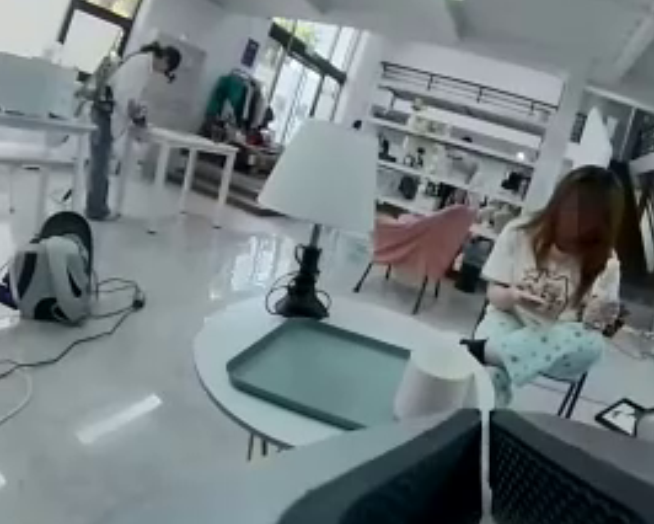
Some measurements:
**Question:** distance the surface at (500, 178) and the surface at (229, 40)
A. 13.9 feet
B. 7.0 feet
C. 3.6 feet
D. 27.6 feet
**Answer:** A

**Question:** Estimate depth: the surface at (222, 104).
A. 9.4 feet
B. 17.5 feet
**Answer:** B

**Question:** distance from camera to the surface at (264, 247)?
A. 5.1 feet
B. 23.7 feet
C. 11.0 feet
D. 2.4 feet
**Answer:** C

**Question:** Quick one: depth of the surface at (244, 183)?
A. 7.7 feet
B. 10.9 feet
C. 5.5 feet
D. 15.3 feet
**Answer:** D

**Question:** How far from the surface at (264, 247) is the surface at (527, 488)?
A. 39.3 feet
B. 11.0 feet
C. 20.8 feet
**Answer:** B

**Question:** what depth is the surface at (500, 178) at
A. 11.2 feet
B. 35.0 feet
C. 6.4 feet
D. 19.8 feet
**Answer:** A

